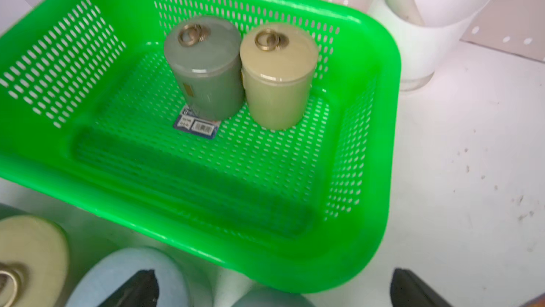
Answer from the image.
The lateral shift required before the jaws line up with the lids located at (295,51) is 2.2 cm to the right.
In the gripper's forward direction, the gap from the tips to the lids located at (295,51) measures 19.4 cm.
